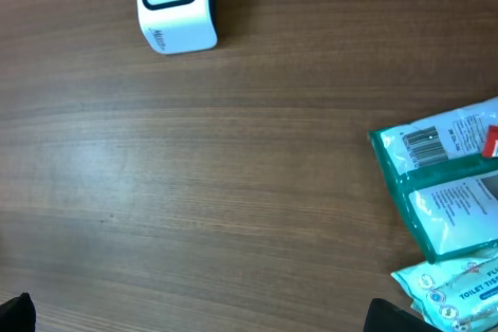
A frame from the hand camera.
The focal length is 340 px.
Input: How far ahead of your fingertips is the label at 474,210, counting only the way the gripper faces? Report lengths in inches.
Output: 7.6 in
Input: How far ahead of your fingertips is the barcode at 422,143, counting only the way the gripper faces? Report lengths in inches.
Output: 9.8 in
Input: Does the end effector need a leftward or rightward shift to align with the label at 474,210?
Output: right
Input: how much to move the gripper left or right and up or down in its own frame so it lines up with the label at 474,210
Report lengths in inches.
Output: right 9.4 in; down 2.7 in
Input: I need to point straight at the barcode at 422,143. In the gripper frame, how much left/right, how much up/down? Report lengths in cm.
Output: right 21.5 cm; down 2.5 cm
